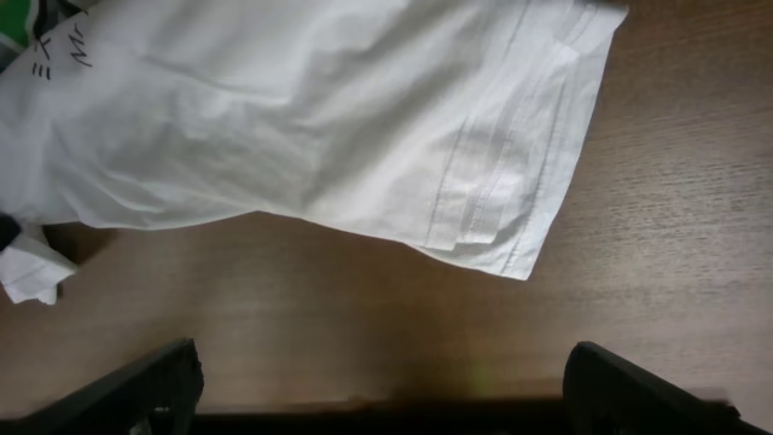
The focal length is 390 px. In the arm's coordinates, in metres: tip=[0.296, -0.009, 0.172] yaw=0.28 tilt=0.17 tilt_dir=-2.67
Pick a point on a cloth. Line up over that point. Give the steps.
Cloth: pixel (379, 119)
Spot straight below the gripper: (430, 146)
Error right in the picture: about -0.034 m
Error up in the picture: about 0.017 m
Picture right, in the arm's axes = (cos(yaw), sin(yaw)) = (cos(0.28), sin(0.28)) = (0.961, 0.276)
Picture up, in the arm's axes = (-sin(yaw), cos(yaw)) = (-0.276, 0.961)
Move = error right * picture right + error up * picture up = -0.034 * (0.961, 0.276) + 0.017 * (-0.276, 0.961) = (-0.037, 0.007) m
Goal = tip + move = (0.296, -0.009) + (-0.037, 0.007) = (0.259, -0.002) m
Length of the move = sqrt((-0.037)^2 + 0.007^2) = 0.038 m
Already lined up (within 0.02 m)? 0.038 >= 0.02, so no
